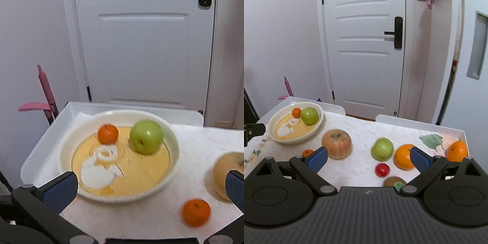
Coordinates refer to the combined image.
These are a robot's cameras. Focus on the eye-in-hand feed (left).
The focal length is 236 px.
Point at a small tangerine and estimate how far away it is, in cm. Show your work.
Location: (108, 134)
Opposite edges: (97, 134), (118, 134)
Size in pixels = 118 − 97 = 21 px
True size ≈ 3.7 cm
Distance = focal length × true size / size in pixels = 236 × 3.7 / 21 = 41.6 cm
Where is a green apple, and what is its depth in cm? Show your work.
Location: (146, 137)
Opposite edges: (146, 119), (146, 155)
Size in pixels = 155 − 119 = 36 px
True size ≈ 5.8 cm
Distance = focal length × true size / size in pixels = 236 × 5.8 / 36 = 38.0 cm
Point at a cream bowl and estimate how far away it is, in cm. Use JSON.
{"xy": [171, 169], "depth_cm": 34.4}
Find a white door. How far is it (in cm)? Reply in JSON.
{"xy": [145, 11], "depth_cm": 113.9}
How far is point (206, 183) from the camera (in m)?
0.346
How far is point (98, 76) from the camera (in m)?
1.428
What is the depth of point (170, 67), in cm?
131.6
